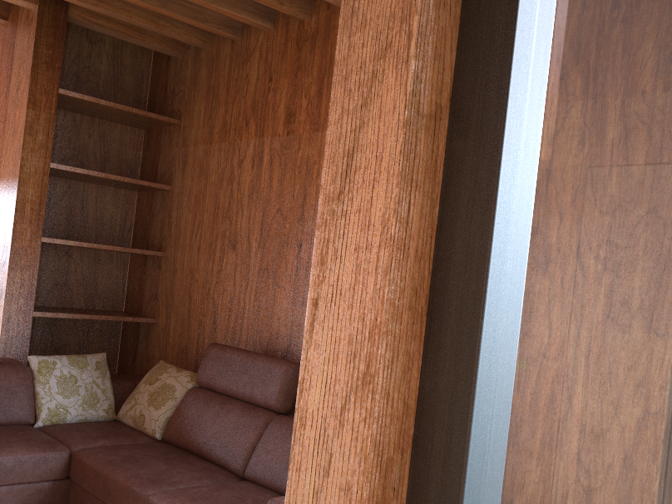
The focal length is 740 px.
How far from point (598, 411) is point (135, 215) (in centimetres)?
422

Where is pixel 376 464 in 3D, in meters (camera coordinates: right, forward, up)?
(0.03, 0.62, -0.18)

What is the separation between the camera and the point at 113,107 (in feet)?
13.0

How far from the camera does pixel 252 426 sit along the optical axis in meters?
2.91

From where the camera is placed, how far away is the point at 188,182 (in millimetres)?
4090

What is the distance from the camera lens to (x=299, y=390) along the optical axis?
2.23ft

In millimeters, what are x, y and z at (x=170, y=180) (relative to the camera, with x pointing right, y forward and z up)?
(-948, 4239, 410)

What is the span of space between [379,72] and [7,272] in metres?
3.41

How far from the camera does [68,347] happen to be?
14.0ft

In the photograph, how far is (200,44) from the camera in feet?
13.2

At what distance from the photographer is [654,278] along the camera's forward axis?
53cm

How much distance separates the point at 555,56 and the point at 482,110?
0.07 m

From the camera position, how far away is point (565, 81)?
0.61 meters

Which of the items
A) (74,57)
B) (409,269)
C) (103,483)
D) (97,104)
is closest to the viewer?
(409,269)

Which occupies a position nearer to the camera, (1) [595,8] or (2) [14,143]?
(1) [595,8]

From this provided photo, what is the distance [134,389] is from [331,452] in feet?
10.3

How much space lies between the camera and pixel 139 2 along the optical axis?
3484 mm

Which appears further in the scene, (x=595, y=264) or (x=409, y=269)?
(x=409, y=269)

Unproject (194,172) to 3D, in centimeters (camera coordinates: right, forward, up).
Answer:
(-78, 406, 43)

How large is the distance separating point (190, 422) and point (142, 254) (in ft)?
4.17

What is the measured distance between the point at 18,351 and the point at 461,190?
11.5 ft

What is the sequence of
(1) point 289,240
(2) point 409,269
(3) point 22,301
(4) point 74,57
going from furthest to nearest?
(4) point 74,57
(3) point 22,301
(1) point 289,240
(2) point 409,269

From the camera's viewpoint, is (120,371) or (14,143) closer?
(14,143)
